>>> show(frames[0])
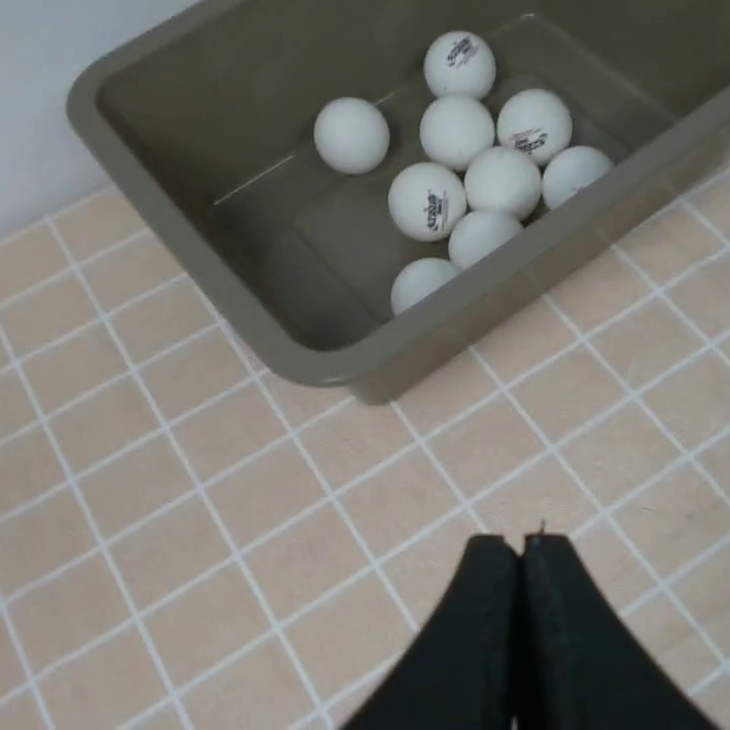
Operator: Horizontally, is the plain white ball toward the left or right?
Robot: right
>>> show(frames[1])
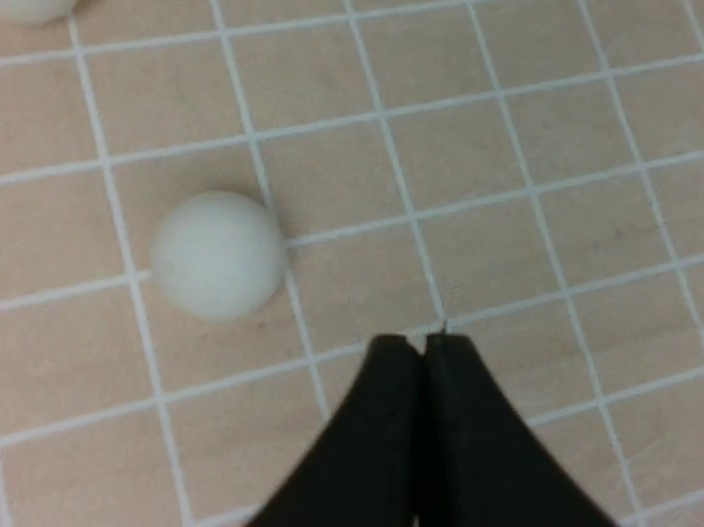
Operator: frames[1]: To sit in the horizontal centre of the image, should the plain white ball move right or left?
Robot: right
